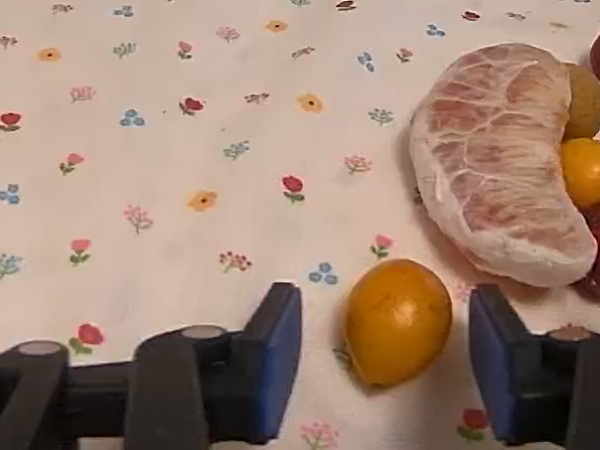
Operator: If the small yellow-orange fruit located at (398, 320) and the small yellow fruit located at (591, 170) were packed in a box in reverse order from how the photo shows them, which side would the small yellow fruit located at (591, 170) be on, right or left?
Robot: left
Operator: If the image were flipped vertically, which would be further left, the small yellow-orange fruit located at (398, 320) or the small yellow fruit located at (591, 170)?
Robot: the small yellow-orange fruit
